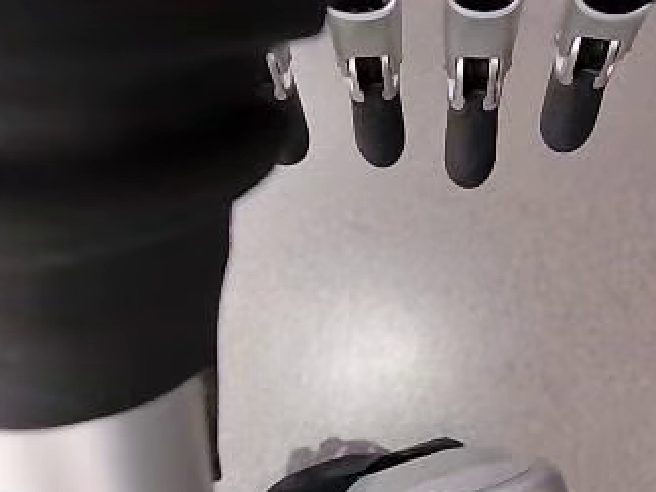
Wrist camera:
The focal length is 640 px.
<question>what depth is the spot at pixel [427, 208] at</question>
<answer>Roughly 65.1 centimetres.</answer>
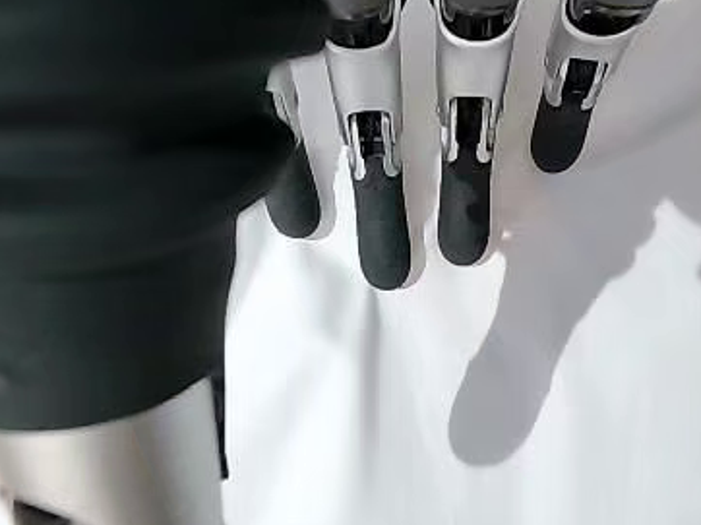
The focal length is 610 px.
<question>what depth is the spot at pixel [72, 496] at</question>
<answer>Roughly 6.6 centimetres.</answer>
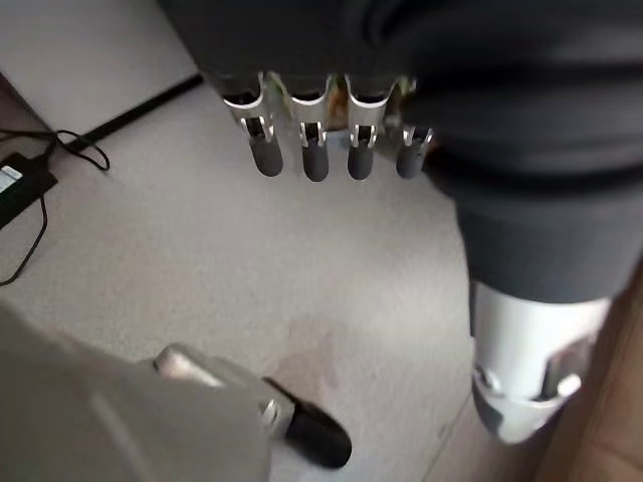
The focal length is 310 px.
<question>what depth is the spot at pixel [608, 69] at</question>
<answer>Roughly 6.2 centimetres.</answer>
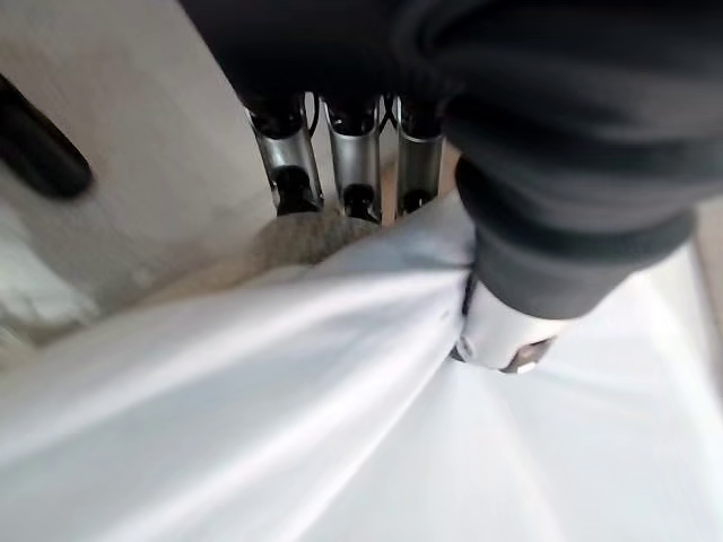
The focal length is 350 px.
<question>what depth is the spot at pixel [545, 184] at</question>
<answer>Roughly 7.2 centimetres.</answer>
